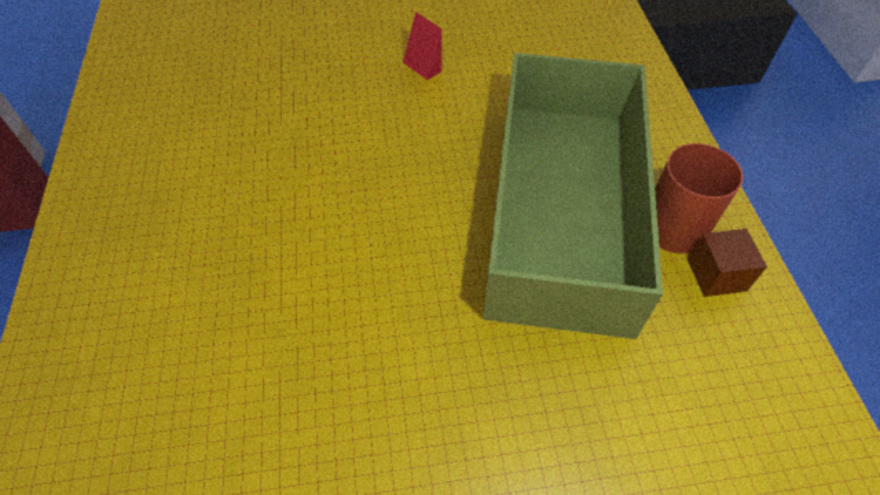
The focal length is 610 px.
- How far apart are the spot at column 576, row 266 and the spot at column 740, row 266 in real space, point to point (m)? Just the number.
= 0.132
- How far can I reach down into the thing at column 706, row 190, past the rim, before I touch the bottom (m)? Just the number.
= 0.076
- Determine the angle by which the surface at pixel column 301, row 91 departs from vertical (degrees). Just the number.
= 90
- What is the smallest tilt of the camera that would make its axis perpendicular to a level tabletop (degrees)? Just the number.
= 35
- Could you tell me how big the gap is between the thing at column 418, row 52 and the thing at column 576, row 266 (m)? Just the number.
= 0.094
